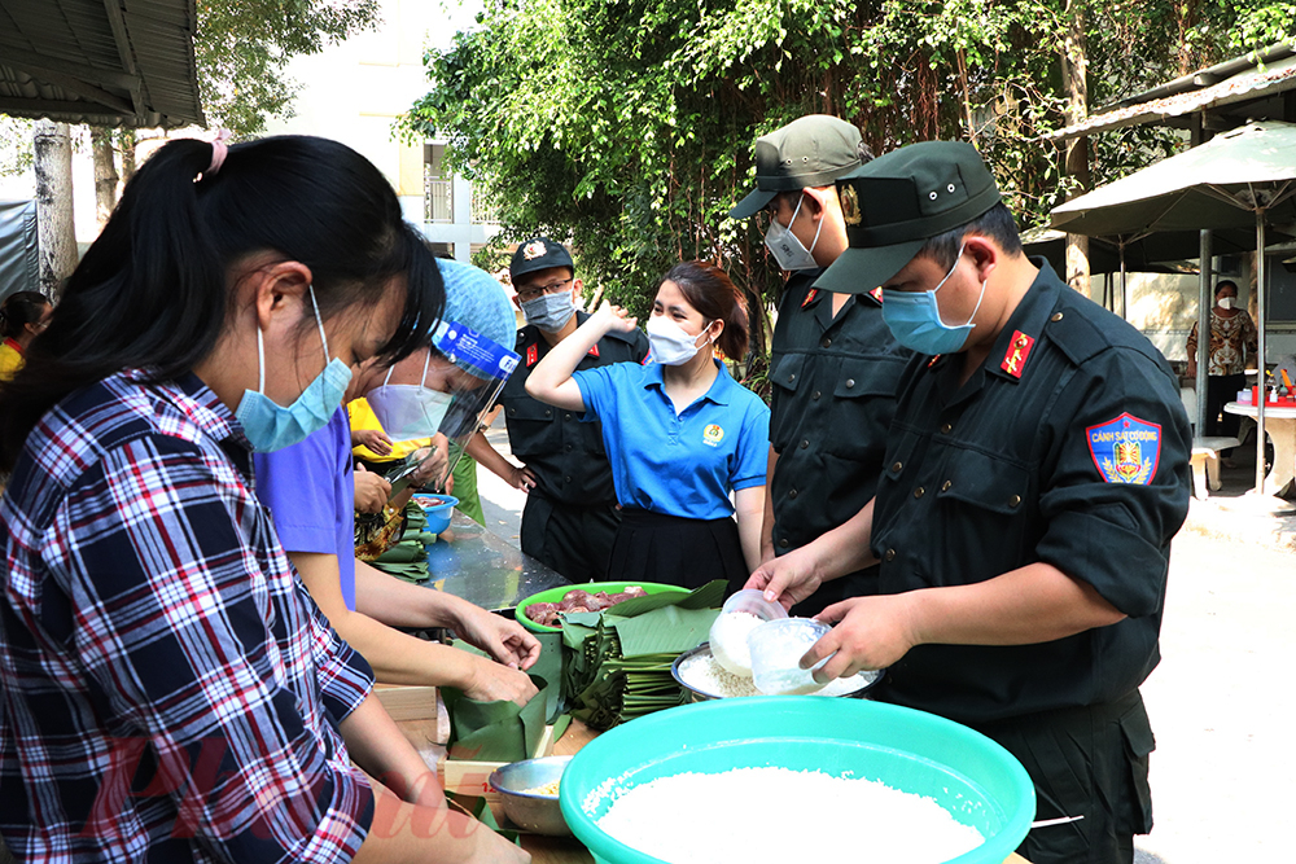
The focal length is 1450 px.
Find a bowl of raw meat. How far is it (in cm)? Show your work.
Location: (582, 601)
Opposite edges: (516, 615), (687, 588)
Apparent span = sqrt((687 - 516)^2 + (615 - 588)^2) = 173 px
Real span ≈ 30.0 cm
Depth = focal length * real span / apparent span = 1450 * 30.0 / 173 = 251.4 cm
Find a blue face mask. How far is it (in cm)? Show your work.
Location: (298, 413)
Opposite edges: (252, 447), (333, 359)
Apparent span = sqrt((333 - 252)^2 + (447 - 359)^2) = 120 px
Real span ≈ 12.7 cm
Depth = focal length * real span / apparent span = 1450 * 12.7 / 120 = 153.5 cm
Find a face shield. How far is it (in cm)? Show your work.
Location: (468, 380)
Opposite edges: (452, 470), (472, 329)
Apparent span = sqrt((472 - 452)^2 + (470 - 329)^2) = 142 px
Real span ≈ 20.6 cm
Depth = focal length * real span / apparent span = 1450 * 20.6 / 142 = 210.4 cm
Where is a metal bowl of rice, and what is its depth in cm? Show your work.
Location: (730, 687)
Opposite edges: (670, 671), (872, 687)
Apparent span = sqrt((872 - 670)^2 + (687 - 671)^2) = 203 px
Real span ≈ 28.0 cm
Depth = focal length * real span / apparent span = 1450 * 28.0 / 203 = 200.0 cm
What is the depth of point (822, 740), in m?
1.783
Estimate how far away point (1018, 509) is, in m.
1.912
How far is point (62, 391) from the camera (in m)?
1.346
